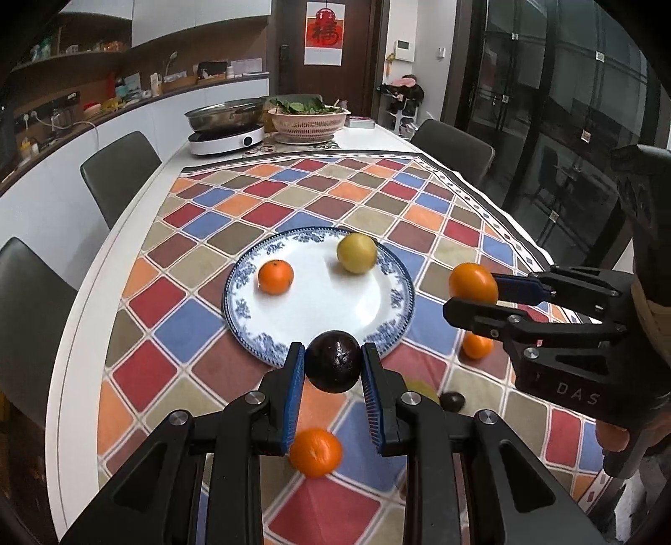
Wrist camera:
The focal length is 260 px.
In the real scene, the pink basket at (308, 122) and the yellow-green fruit at (356, 253) are separated by 0.528 m, point to point.
In the real scene, the pan at (227, 117) and the surface at (283, 339) are separated by 0.648 m, point to point.
In the real scene, the chequered tablecloth at (377, 210) and the dark purple round fruit at (334, 366) are separated by 0.381 m, point to point.
In the real scene, the blue-and-white plate at (319, 306) and the surface at (352, 85) are separated by 2.400 m, point to point.
In the real scene, the surface at (288, 399) and the surface at (346, 293) are separated by 0.220 m, point to point.
